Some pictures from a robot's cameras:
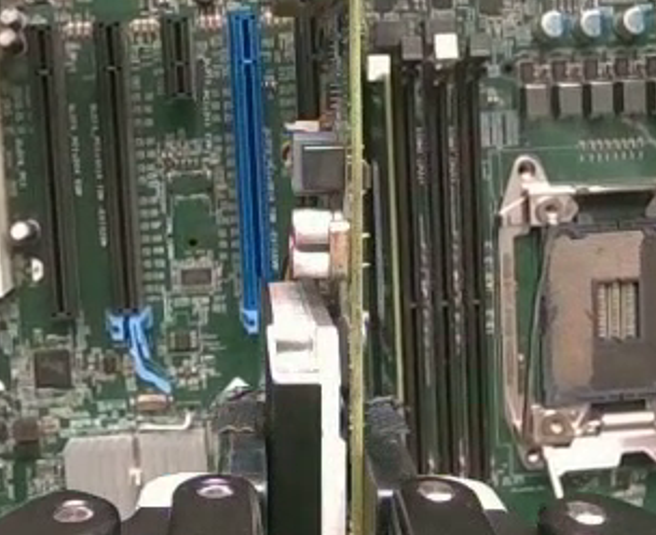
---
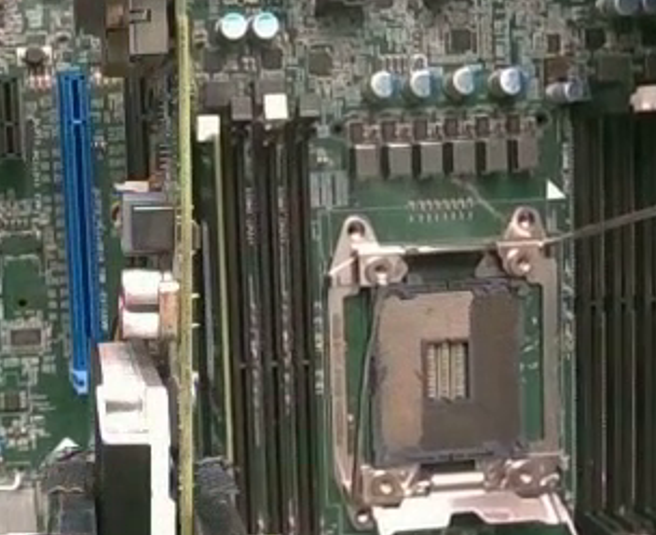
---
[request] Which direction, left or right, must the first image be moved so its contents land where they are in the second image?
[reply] Left.
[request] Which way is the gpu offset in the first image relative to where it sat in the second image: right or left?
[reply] Right.
